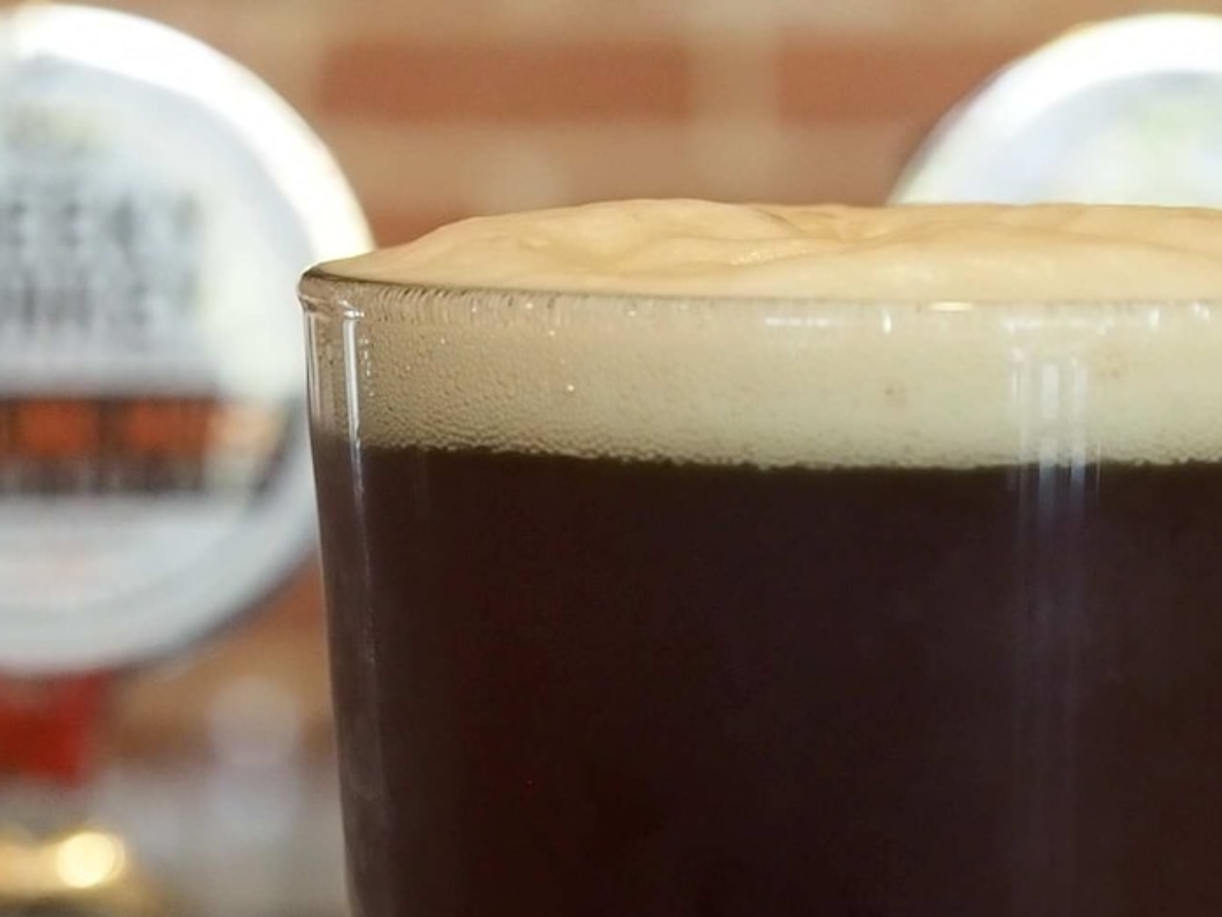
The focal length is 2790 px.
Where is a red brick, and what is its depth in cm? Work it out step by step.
Location: (506, 79)
Edges: (323, 79), (689, 79)
Apparent span = 689 − 323 = 366 px
Actual span ≈ 21.0 cm
Depth = focal length × actual span ÷ apparent span = 2790 × 21.0 ÷ 366 = 160.1 cm
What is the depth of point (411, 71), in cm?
160.2
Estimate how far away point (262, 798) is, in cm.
165.1
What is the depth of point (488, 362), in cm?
88.3
